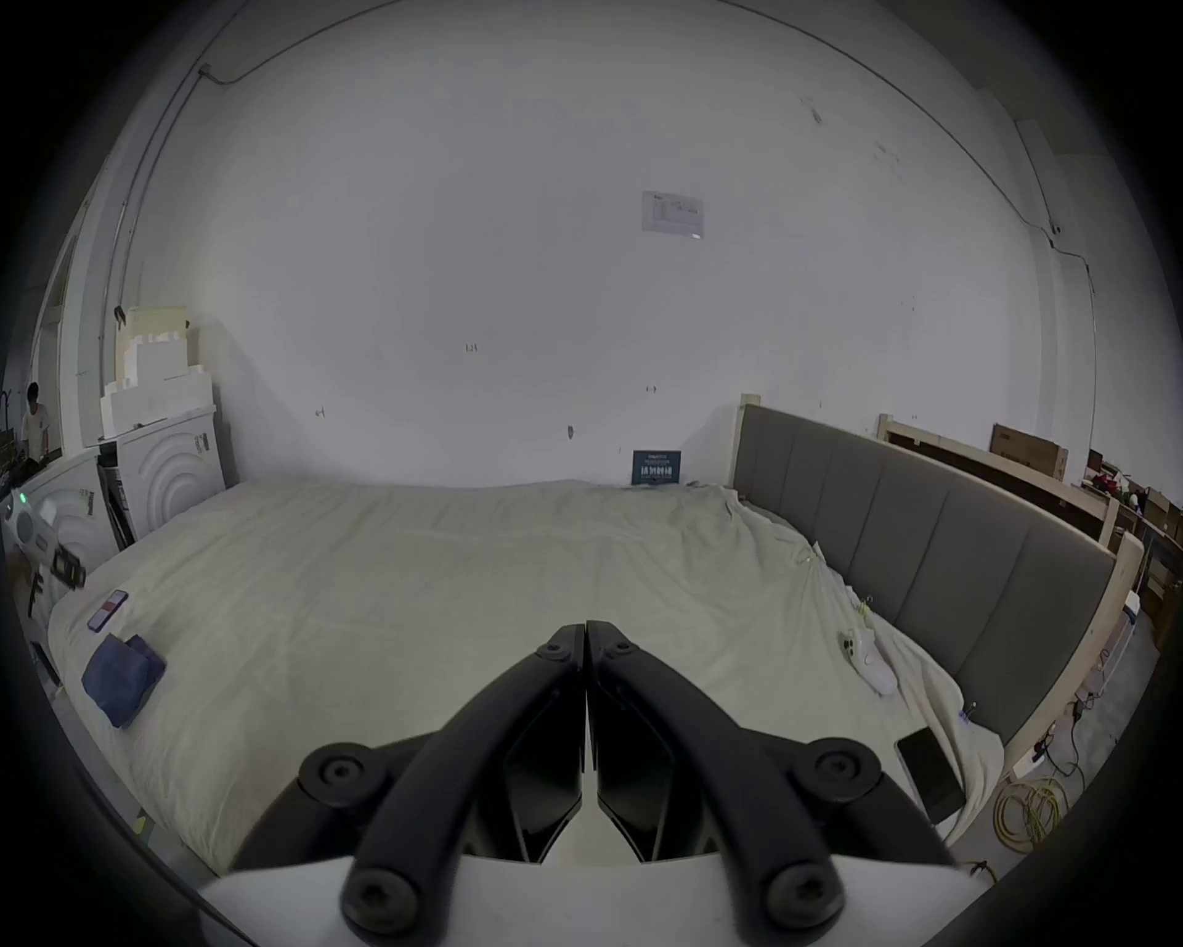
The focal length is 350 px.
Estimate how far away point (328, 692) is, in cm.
32.4
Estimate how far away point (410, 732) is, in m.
0.309
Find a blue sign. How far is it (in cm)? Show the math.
Pixel: (655, 468)
Edge pixels: (632, 467), (679, 467)
Span in pixels = 679 - 632 = 47 px
Actual span ≈ 17.5 cm
Depth = focal length · actual span / span in pixels = 350 · 17.5 / 47 = 130.3 cm
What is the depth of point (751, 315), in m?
1.096
